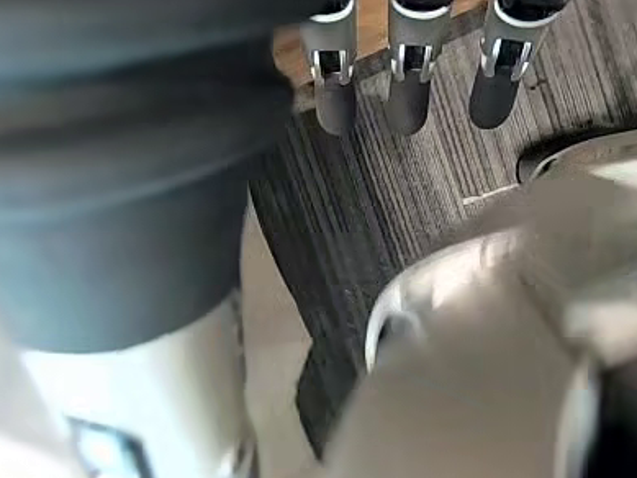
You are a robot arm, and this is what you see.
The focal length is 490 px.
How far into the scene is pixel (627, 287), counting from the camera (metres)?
Somewhere near 0.11 metres.
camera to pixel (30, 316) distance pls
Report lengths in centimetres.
It's roughly 7 centimetres from the lens.
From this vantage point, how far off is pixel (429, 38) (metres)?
0.14 metres or so.
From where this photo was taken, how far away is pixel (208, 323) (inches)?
Depth: 3 inches.
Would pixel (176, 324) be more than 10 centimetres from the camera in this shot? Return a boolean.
false
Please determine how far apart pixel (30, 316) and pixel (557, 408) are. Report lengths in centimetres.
I get 9 centimetres.
